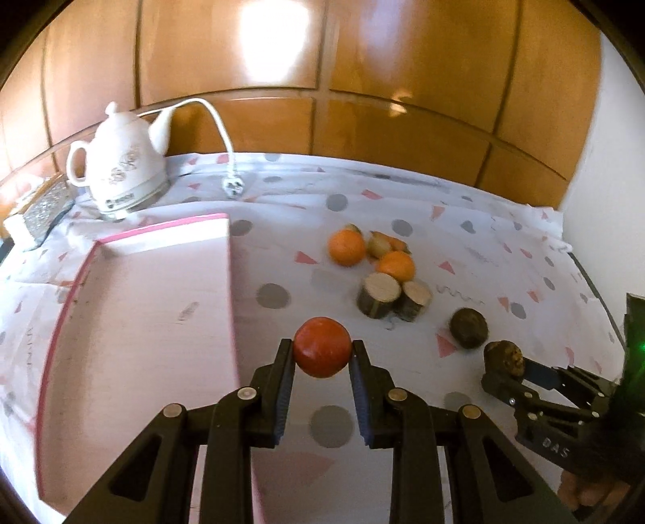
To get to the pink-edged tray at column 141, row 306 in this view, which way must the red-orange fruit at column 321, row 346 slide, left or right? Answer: Left.
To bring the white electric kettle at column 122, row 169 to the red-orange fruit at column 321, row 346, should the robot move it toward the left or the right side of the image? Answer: Right.
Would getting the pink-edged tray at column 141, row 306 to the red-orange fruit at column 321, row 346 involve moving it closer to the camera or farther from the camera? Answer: Closer.
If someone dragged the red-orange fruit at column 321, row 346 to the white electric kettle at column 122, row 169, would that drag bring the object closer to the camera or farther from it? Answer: Farther.
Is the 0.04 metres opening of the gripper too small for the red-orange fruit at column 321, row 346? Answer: Nope.
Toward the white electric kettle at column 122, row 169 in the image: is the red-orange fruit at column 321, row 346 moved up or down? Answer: Up.
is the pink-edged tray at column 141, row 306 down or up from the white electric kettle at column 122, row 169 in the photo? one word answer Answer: Down.
